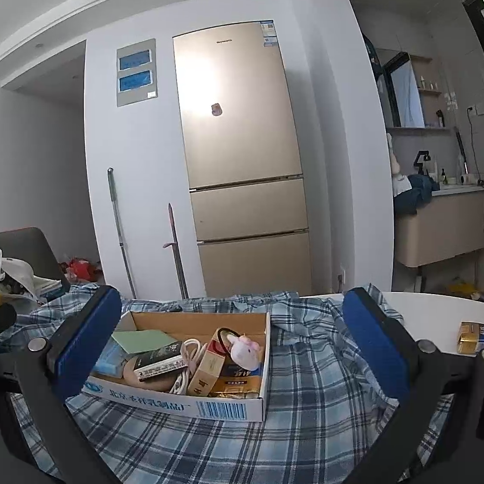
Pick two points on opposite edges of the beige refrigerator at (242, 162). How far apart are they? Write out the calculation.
True span ≈ 51.1 cm
Edges: (187, 169), (299, 156)
Span in pixels = √((299 - 187)² + (169 - 156)²) = 113 px
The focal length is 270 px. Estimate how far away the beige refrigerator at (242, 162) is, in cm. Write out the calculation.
Distance from the camera = focal length · true span / span in pixels = 270 · 51.1 / 113 = 122.1 cm
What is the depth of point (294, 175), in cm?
115.2
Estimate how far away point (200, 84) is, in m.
1.145
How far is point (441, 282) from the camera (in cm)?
157.3
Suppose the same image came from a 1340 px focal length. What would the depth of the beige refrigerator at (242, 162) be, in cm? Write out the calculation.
Distance from the camera = focal length · true span / span in pixels = 1340 · 51.1 / 113 = 606.0 cm
